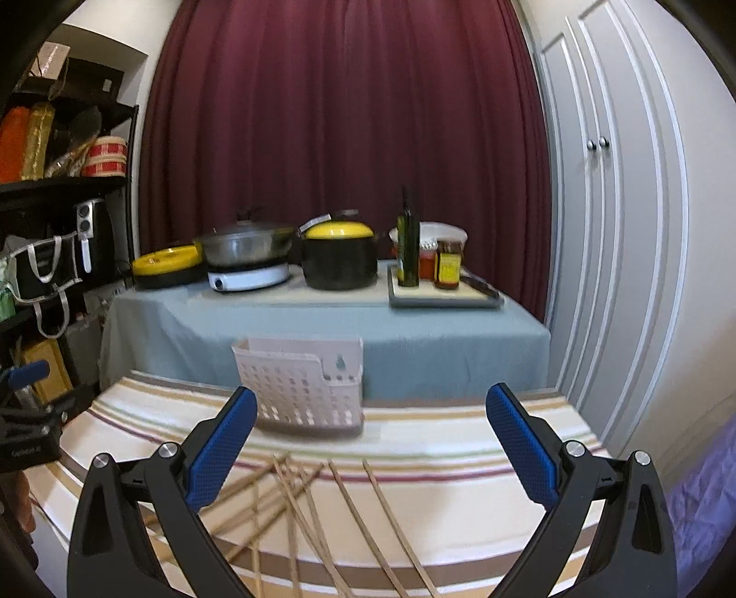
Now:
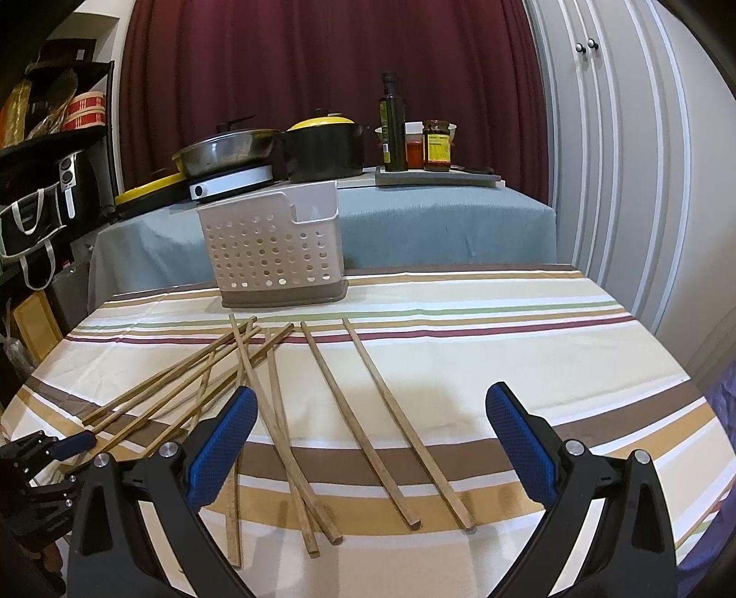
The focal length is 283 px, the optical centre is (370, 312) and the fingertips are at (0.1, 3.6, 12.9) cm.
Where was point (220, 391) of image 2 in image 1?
[272, 520]
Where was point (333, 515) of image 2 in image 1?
out of view
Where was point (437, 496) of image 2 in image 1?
[429, 596]
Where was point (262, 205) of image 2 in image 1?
[298, 364]
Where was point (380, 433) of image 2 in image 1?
[393, 556]
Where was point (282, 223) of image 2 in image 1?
[314, 381]
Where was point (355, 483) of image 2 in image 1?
[377, 588]
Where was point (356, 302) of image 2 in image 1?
[373, 442]
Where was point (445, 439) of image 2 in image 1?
[437, 561]
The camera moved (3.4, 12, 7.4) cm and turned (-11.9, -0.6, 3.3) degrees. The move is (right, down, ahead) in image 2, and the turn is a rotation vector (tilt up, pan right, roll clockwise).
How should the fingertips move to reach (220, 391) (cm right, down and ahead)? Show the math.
Same point in image 1: (272, 520)
Lens distortion: too large to triangulate
Depth: about 22.3 cm
Right of the camera: about -13.6 cm
Down from the camera: about 7.2 cm
From the fingertips = (right, down, depth) - fingertips = (-13.6, 7.2, 22.3) - (0.1, 3.6, 12.9) = (-13.7, 3.6, 9.4) cm
Would the fingertips close on that exact spot? no
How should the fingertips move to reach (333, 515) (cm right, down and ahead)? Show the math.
Same point in image 1: out of view, so can't triangulate
Depth: about 13.0 cm
Right of the camera: about -2.1 cm
Down from the camera: about 11.6 cm
From the fingertips = (right, down, depth) - fingertips = (-2.1, 11.6, 13.0) - (0.1, 3.6, 12.9) = (-2.2, 8.0, 0.1) cm
Would the fingertips close on that exact spot? no
